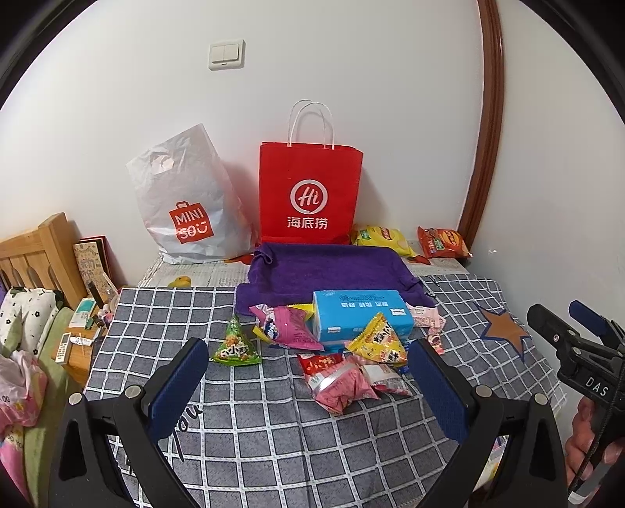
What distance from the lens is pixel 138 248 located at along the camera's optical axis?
2.127 ft

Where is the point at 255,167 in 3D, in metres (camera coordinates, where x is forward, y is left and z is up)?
(0.573, 0.136, 0.269)

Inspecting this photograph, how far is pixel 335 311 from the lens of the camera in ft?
1.165

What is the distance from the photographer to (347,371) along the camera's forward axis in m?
0.268

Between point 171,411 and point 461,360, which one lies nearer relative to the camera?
point 171,411

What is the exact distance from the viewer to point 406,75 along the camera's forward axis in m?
0.450

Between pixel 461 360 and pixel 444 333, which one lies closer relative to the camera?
pixel 461 360

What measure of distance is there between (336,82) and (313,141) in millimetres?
175

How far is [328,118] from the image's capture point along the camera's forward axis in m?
0.521

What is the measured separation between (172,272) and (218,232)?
0.492ft

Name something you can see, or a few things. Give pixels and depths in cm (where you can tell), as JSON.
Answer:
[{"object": "red paper bag", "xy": [311, 192], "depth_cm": 52.5}, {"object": "clear-and-pink packet", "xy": [340, 389]}, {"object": "blue tissue pack", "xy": [361, 315], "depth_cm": 35.2}, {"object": "yellow triangular packet", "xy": [381, 344], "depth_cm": 30.5}, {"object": "purple towel", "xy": [332, 270], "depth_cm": 55.1}, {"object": "green triangular packet", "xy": [235, 346], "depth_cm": 31.4}]

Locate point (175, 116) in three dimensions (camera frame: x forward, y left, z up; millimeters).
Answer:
(453, 339, 398)

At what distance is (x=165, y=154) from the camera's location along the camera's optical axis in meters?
0.361

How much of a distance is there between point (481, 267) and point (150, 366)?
36.94 inches

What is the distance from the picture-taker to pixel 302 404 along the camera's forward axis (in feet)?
0.901

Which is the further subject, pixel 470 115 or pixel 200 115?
pixel 470 115

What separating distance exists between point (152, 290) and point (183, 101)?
469 mm

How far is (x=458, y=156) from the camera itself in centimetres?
59.8
